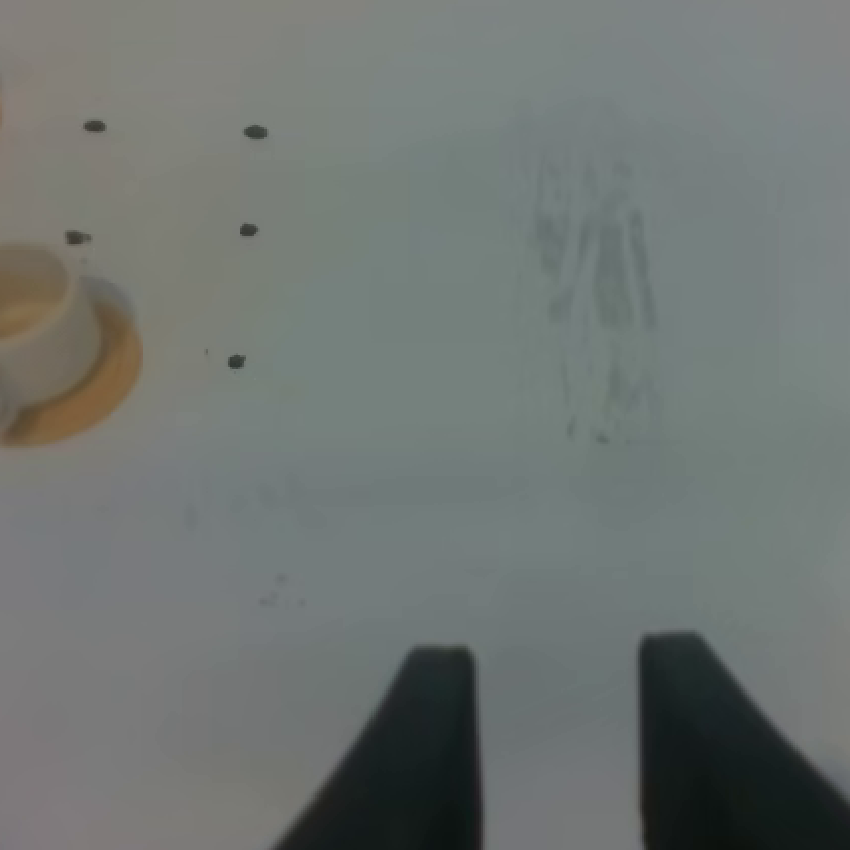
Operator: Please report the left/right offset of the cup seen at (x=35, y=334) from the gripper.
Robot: left: 0.161 metres
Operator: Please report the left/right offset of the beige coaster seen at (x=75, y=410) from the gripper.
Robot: left: 0.156 metres
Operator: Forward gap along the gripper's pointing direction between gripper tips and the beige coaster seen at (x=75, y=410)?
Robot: about 0.310 metres
